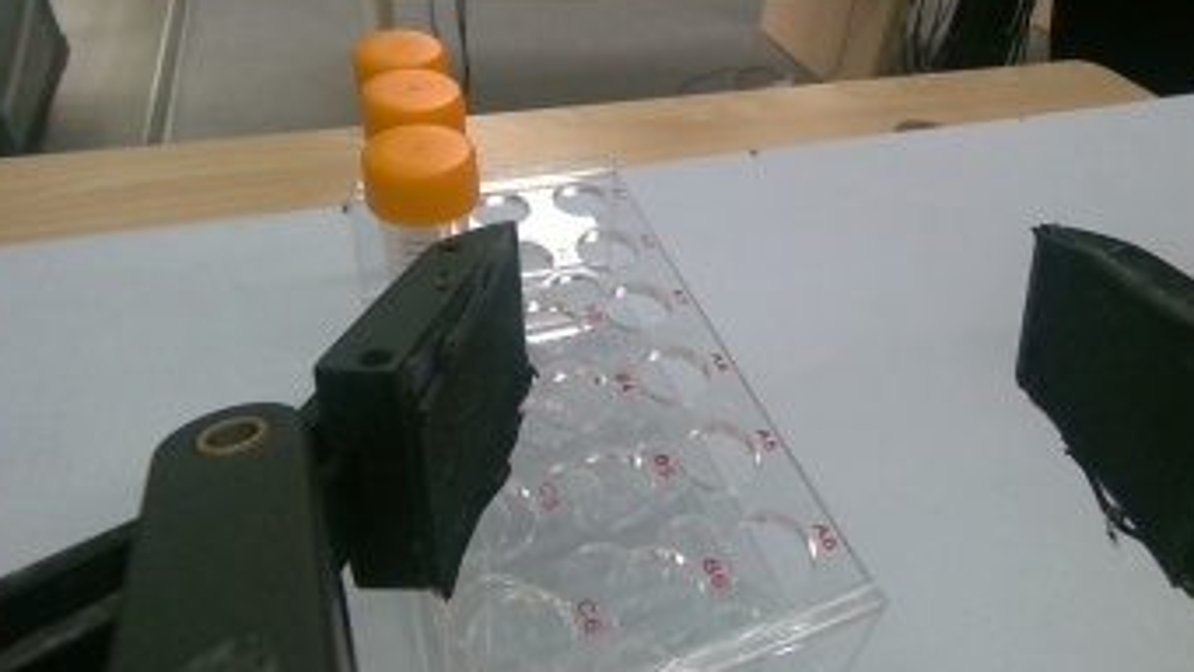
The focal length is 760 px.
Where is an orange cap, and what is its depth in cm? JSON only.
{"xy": [421, 176], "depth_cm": 13.8}
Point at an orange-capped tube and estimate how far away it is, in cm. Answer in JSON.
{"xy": [390, 47], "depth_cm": 17.5}
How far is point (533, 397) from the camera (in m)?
0.168
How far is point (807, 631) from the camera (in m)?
0.135
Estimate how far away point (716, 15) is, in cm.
243.3
